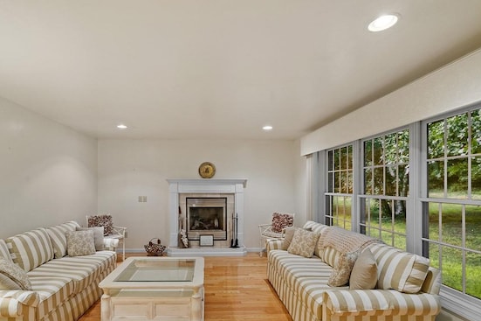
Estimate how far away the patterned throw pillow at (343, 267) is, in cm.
252.0
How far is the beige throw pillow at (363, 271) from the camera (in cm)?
226.4
